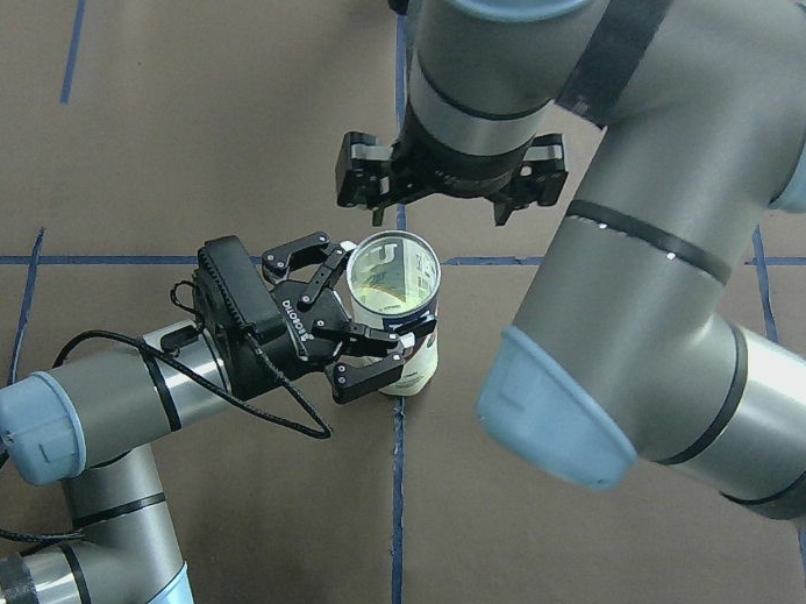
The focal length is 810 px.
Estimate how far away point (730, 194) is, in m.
0.326
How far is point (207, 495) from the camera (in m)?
0.803
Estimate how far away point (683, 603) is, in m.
0.770
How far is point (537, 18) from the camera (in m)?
0.318
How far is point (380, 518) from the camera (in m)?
0.795
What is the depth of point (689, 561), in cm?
78.9
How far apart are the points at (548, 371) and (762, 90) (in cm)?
13.8
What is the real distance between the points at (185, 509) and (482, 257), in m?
0.408
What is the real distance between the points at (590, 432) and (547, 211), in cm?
63.0
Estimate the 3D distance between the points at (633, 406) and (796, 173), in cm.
11.6
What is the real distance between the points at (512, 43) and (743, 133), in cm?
10.0
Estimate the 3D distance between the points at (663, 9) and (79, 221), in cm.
75.6
